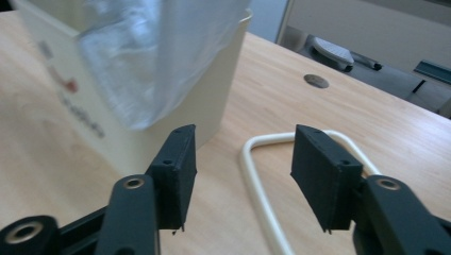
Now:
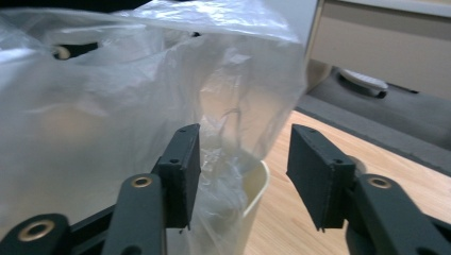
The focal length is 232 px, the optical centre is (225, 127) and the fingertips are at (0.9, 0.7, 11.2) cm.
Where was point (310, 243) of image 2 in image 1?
[278, 124]
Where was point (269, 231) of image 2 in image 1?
[243, 113]
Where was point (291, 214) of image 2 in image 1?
[264, 104]
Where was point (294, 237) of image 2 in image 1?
[265, 119]
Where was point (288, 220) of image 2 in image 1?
[261, 108]
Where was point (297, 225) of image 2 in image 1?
[268, 112]
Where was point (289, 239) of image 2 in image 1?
[261, 120]
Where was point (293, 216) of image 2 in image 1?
[265, 106]
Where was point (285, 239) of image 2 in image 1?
[258, 119]
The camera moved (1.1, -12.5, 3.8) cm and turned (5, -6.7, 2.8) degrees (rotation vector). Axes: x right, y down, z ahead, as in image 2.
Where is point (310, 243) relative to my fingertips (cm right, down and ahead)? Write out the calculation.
Match in image 1: (278, 124)
Lens distortion: small
With the camera's turn undone = (278, 124) rotated by (-5, 6.7, -2.8) degrees = (308, 141)
Parallax in y = 141 - 243 = -102 px
Pixels from centre = 141 - 127 = 14 px
Depth = (focal length · move down - pixels from centre · move ahead) / parallax = (232 · (-12.5) - 14 · 3.8) / (-102) = (-2900 - 53.2) / (-102) = -2953.2 / (-102) = 29.0 cm
Right of the camera ≈ 10.7 cm
Down from the camera ≈ 14.8 cm
From the fingertips = (right, down, depth) - fingertips = (10.7, 14.8, 29.0) - (0.9, 0.7, 11.2) = (9.8, 14.1, 17.8) cm
Between the fingers? no
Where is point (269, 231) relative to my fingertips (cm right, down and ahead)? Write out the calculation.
Match in image 1: (243, 113)
Lens distortion: small
With the camera's turn undone = (243, 113) rotated by (-5, 6.7, -2.8) degrees = (270, 132)
Parallax in y = 132 - 231 = -99 px
Pixels from centre = 132 - 127 = 5 px
Depth = (focal length · move down - pixels from centre · move ahead) / parallax = (232 · (-12.5) - 5 · 3.8) / (-99) = (-2900 - 19) / (-99) = -2919 / (-99) = 29.5 cm
Right of the camera = (x - centre x) · depth / focal length = (269 - 225) · 29.5 / 232 = 5.6 cm
Down from the camera = (y - centre y) · depth / focal length = (231 - 127) · 29.5 / 232 = 13.2 cm
From the fingertips = (right, down, depth) - fingertips = (5.6, 13.2, 29.5) - (0.9, 0.7, 11.2) = (4.7, 12.5, 18.3) cm
Between the fingers? no
